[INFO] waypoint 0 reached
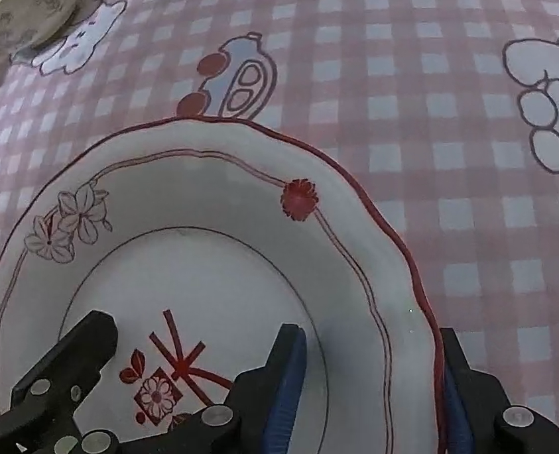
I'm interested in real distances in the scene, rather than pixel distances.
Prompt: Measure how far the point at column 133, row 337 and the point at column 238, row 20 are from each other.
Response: Approximately 16.5 cm

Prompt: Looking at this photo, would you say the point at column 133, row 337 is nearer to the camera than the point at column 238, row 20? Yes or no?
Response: Yes

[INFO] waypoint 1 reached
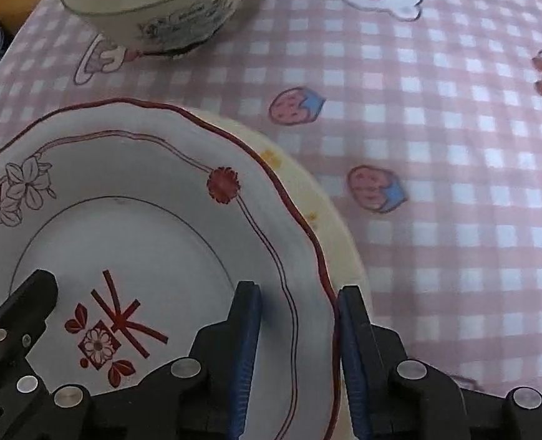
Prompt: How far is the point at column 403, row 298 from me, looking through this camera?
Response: Approximately 17.6 cm

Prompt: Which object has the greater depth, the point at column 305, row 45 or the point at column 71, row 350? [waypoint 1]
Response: The point at column 305, row 45

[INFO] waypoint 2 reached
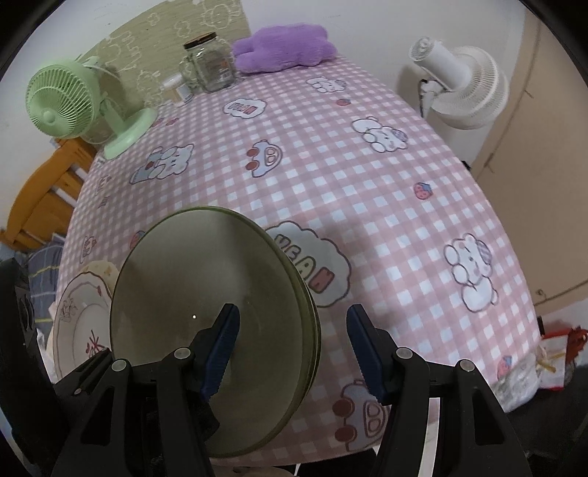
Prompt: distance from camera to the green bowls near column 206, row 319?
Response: Approximately 13.8 cm

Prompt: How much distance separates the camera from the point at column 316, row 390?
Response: Approximately 15.9 cm

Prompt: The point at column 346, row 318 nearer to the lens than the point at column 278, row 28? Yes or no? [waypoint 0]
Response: Yes

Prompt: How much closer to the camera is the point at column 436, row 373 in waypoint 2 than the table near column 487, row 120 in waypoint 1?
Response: 14.1 cm

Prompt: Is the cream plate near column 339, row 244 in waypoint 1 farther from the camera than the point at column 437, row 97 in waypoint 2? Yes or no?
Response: No

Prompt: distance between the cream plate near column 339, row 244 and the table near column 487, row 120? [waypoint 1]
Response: Approximately 14.1 cm

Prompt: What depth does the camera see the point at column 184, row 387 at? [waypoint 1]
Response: Approximately 7.5 cm

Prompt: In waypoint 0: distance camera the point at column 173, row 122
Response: Approximately 13.9 cm

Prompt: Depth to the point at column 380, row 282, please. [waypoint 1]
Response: Approximately 17.9 cm

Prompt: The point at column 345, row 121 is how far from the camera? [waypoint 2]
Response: Approximately 27.7 cm

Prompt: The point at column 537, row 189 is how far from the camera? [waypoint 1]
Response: Approximately 18.7 cm

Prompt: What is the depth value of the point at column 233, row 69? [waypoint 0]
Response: Approximately 18.8 cm

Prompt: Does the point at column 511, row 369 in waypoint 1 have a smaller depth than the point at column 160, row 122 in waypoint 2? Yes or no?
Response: Yes

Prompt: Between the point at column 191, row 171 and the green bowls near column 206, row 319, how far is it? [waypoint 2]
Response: Approximately 22.9 cm

